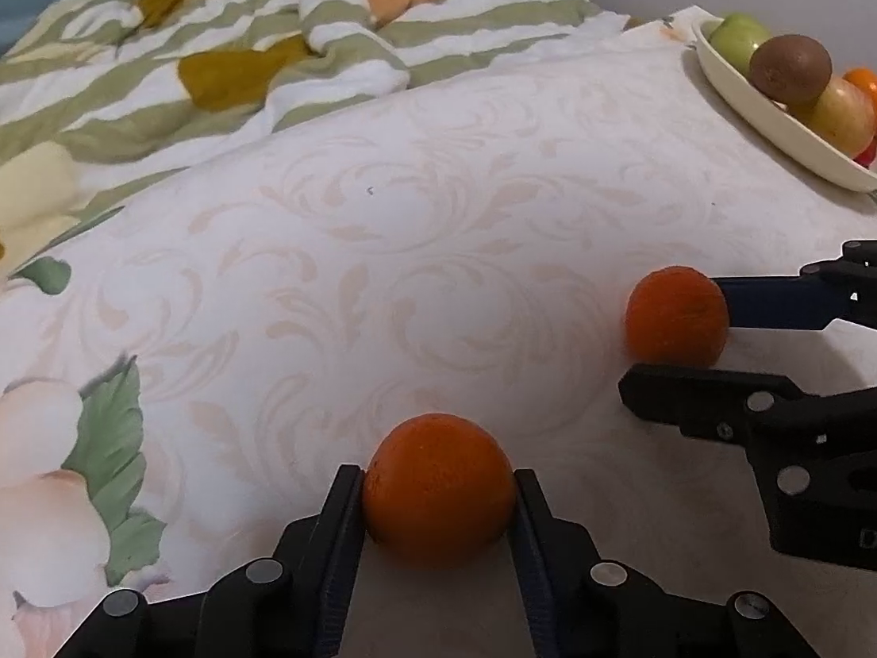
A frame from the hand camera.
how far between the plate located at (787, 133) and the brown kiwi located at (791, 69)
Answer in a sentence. The direct distance between the plate located at (787, 133) and the brown kiwi located at (791, 69) works out to 44 millimetres.
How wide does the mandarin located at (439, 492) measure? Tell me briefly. Edge to edge, the mandarin located at (439, 492) spans 34 millimetres.
